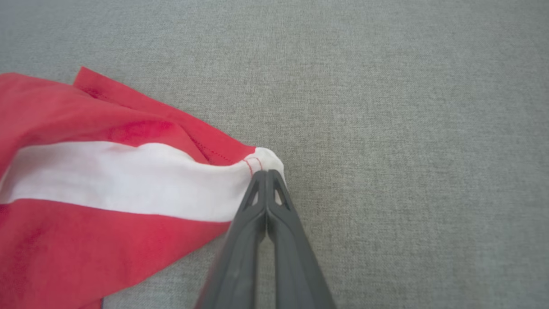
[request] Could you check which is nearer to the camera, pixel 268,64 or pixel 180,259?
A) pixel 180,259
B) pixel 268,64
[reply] A
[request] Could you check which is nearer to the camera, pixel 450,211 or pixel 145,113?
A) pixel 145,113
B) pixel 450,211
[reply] B
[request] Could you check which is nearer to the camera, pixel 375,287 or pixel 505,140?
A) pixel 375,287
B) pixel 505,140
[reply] A
